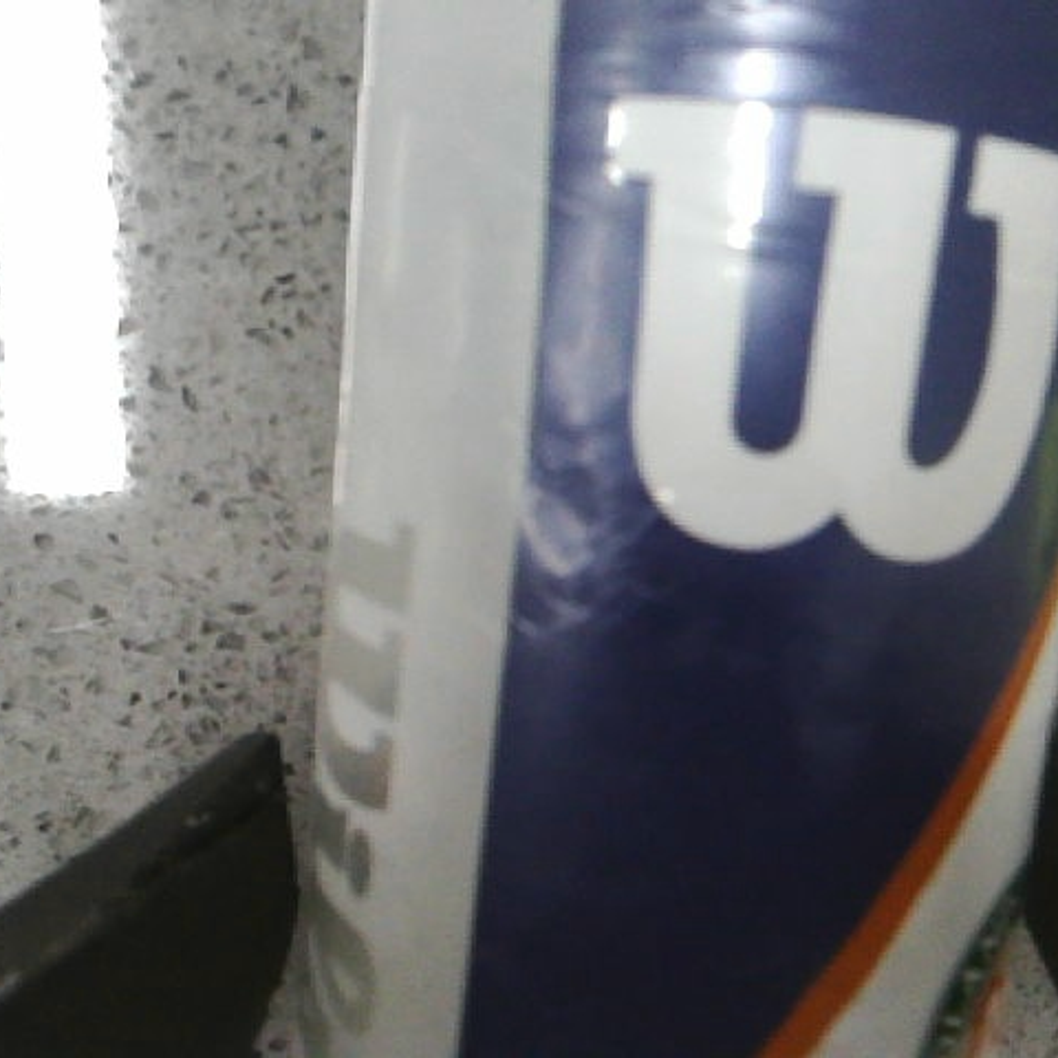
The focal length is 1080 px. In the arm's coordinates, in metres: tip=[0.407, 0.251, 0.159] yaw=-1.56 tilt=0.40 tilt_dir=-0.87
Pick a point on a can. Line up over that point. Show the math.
Can: at (730, 303)
Spot straight below the gripper: (654, 799)
Offset right in the picture ≈ -0.007 m (measured parallel to the ground, though from here the point appears right of the landing spot)
Offset up in the picture ≈ 0.049 m
Picture right, in the arm's axes = (cos(yaw), sin(yaw)) = (cos(-1.56), sin(-1.56)) = (0.011, -1.000)
Picture up, in the arm's axes = (-sin(yaw), cos(yaw)) = (1.000, 0.011)
Move = offset right × picture right + offset up × picture up = -0.007 × (0.011, -1.000) + 0.049 × (1.000, 0.011) = (0.049, 0.008) m
Goal = tip + move = (0.407, 0.251) + (0.049, 0.008) = (0.456, 0.259) m
Length of the move = √(0.049² + 0.008²) = 0.050 m
Lined up before the move (within 0.02 m)? 0.050 ≥ 0.02, so no
